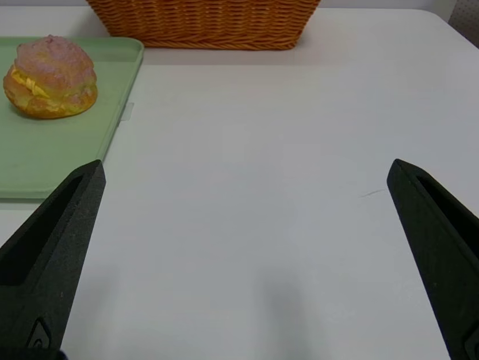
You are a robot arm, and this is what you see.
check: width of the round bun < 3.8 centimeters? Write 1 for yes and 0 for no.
0
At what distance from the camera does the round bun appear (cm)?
The z-distance from the camera to the round bun is 31.5 centimeters.
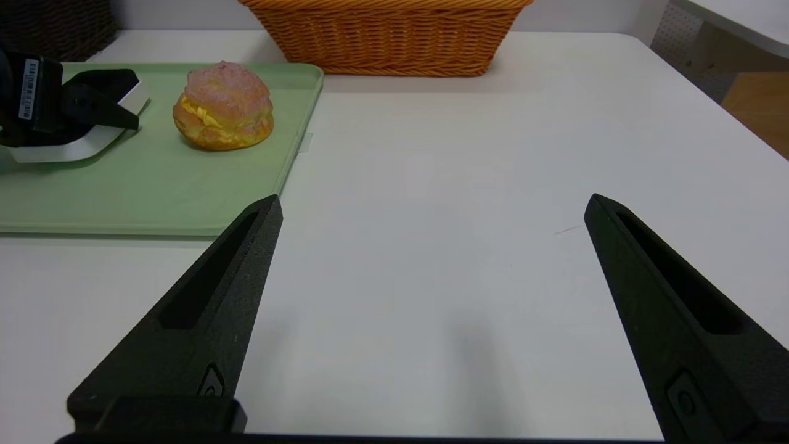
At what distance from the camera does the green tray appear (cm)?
The z-distance from the camera to the green tray is 30.1 centimeters.
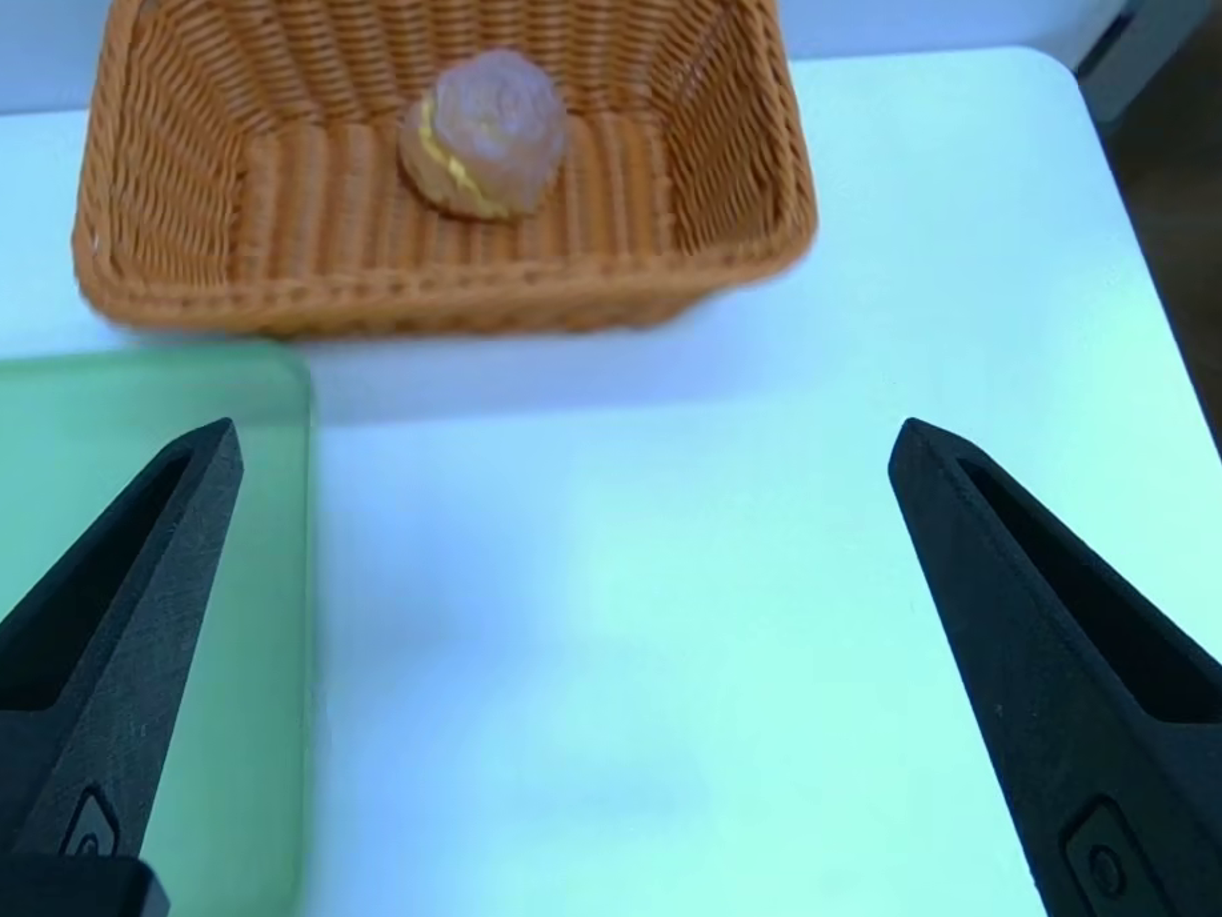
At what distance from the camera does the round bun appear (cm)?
The z-distance from the camera to the round bun is 39.4 centimeters.
